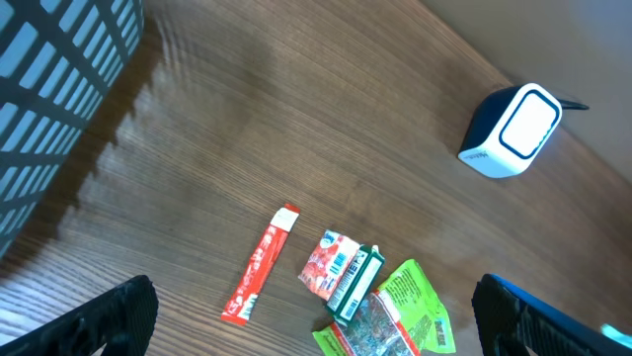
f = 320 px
Euclidean distance the long red packet located at <238, 310> to the snack packet located at <334, 252> = 131 mm
length (the snack packet located at <334, 252>) = 73 mm
the white barcode scanner distance to camera = 435 mm
